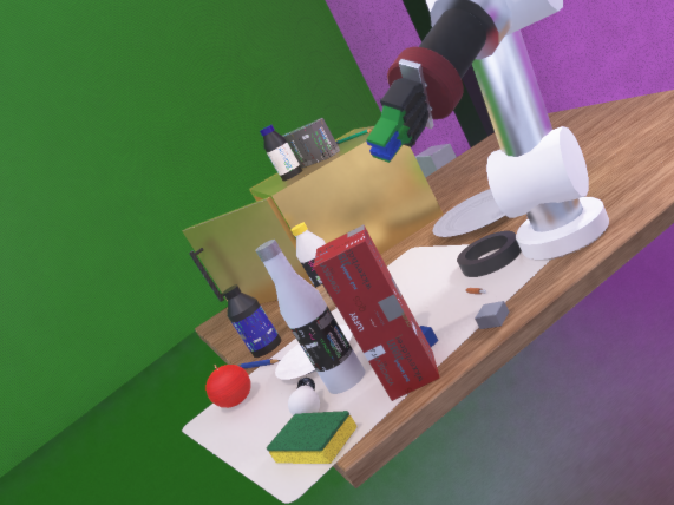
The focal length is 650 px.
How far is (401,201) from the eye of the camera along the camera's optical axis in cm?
139.4

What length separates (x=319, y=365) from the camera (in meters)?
0.901

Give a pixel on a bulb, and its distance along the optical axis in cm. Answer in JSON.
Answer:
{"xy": [303, 398], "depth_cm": 87.0}

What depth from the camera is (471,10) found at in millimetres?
655

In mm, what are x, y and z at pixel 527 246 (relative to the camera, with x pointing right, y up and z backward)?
(289, 10, -962)

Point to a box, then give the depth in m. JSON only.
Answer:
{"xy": [375, 313], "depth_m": 0.780}

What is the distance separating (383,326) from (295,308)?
0.467 feet

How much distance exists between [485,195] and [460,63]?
0.736m

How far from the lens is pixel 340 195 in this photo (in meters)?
1.356

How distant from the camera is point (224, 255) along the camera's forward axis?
148.7 cm

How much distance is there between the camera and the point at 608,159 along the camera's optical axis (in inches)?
47.35

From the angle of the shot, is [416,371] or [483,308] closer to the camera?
[416,371]

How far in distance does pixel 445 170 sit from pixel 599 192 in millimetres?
732

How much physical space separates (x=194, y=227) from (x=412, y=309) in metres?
0.650

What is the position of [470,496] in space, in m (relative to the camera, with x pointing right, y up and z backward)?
(0.328, -0.600, -1.560)

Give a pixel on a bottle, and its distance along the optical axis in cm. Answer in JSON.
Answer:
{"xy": [280, 153], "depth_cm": 140.3}

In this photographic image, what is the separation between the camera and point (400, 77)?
2.122 ft

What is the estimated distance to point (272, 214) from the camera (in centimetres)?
133.1
